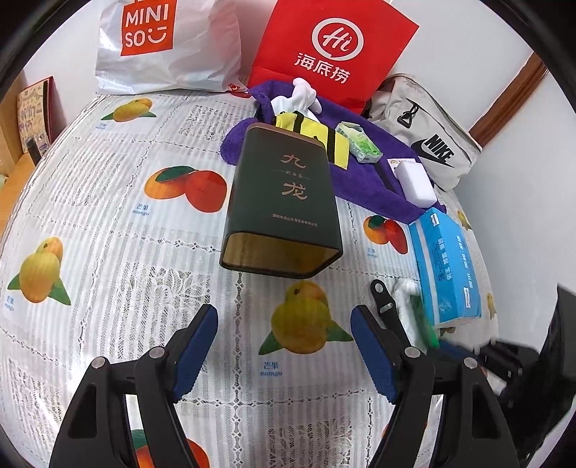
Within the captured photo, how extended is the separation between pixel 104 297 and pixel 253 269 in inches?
4.93

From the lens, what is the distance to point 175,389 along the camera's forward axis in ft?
0.19

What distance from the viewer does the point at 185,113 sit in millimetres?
239

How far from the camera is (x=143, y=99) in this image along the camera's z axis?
22.3 centimetres

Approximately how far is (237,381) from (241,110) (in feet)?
1.11

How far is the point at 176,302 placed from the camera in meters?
0.15

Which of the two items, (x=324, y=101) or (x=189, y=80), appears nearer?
(x=189, y=80)

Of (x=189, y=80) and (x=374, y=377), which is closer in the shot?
(x=374, y=377)

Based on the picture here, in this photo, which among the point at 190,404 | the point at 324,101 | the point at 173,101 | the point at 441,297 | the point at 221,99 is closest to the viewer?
the point at 190,404

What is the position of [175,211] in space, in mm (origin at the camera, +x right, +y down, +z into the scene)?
(-97, -34, 178)

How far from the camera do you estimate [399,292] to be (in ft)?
0.77

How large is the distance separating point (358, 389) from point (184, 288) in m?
0.17

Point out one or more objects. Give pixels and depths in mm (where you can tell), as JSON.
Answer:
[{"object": "white shopping bag", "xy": [162, 47]}, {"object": "red paper bag", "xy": [335, 47]}, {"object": "table", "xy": [108, 223], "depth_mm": 148}, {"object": "grey Nike pouch", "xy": [428, 144], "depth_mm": 369}]

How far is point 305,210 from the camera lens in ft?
0.48

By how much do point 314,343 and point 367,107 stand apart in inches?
19.08

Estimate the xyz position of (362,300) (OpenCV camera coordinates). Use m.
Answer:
(0.078, 0.050, 0.209)

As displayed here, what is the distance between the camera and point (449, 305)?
7.83 inches

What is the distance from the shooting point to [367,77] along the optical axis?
0.28m
